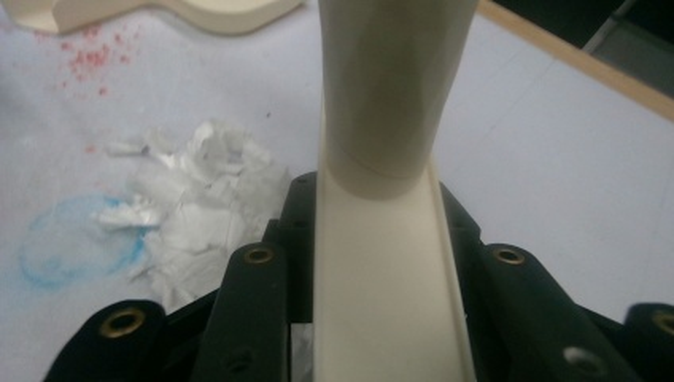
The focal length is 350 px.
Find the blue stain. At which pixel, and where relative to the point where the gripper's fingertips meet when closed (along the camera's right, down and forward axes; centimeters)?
(72,242), offset (-12.4, 1.6, 3.7)

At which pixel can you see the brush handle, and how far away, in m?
(388, 198), 0.086 m

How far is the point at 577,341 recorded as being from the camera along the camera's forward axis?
5.1 cm

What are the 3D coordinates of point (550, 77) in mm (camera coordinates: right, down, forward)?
(193, -102, 309)

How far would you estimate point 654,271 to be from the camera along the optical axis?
200 millimetres

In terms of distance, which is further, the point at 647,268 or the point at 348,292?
the point at 647,268

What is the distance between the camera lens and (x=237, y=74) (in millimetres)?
233

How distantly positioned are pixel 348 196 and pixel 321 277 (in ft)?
0.073

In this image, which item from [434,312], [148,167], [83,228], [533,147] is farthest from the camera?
[533,147]

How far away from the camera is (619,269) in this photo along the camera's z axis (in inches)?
7.74

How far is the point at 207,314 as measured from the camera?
71 mm

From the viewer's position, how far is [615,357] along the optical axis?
0.049m

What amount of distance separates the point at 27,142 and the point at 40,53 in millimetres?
75

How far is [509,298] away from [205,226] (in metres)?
0.139

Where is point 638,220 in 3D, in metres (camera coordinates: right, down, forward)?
(0.196, 0.019, 0.223)

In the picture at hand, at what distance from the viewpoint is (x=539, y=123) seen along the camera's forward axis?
10.41 inches

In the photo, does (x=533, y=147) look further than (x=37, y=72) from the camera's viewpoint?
Yes

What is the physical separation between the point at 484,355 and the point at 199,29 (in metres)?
0.273

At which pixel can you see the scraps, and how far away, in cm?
(205, 207), 17.0 cm

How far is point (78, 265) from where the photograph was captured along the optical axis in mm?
145
